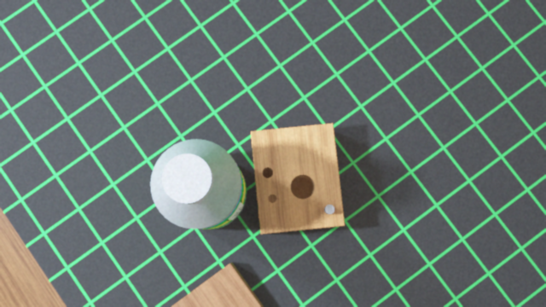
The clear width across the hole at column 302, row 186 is 1.9 centimeters.
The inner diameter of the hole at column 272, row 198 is 0.7 centimeters.
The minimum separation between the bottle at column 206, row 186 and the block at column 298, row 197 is 0.8 centimeters.
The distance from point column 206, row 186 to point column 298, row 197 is 14.3 centimeters.
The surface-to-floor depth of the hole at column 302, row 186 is 2.4 centimeters.
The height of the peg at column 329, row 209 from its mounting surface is 0.8 centimeters.
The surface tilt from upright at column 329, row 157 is 90 deg.
